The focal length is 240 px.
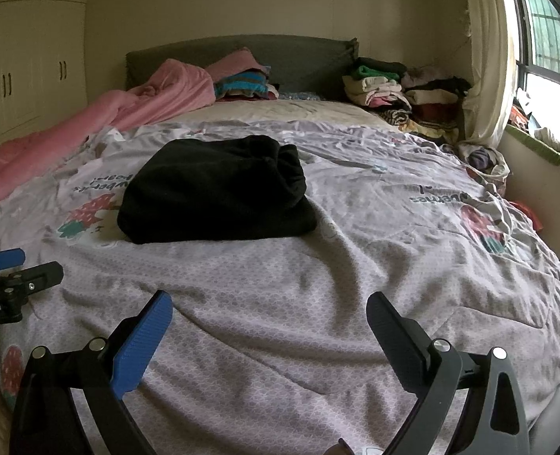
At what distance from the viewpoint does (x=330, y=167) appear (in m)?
0.401

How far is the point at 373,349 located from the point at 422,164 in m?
0.496

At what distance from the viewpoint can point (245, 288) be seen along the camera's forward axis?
0.172m

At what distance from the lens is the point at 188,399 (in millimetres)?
106

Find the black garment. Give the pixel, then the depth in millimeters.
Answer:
(216, 189), 210 millimeters

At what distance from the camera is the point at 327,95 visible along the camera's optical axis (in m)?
1.783

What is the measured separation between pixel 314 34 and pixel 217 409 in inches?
96.27

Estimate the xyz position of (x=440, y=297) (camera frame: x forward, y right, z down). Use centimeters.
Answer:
(16.0, 13.2, 5.7)

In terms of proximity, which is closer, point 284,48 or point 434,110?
point 434,110

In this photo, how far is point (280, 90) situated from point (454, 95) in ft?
4.728

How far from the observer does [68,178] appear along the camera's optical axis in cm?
34.1

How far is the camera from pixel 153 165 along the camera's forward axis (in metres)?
0.249

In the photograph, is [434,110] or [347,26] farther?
[347,26]

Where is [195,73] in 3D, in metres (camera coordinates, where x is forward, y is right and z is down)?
(1.276, -0.541, -1.012)

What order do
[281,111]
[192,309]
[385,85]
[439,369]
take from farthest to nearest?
[385,85] → [281,111] → [192,309] → [439,369]

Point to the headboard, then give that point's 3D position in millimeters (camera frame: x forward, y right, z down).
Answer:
(291, 56), at (1635, 112, -1420)

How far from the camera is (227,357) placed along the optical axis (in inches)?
5.20

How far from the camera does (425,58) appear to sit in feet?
5.549

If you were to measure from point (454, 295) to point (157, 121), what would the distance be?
3.883ft
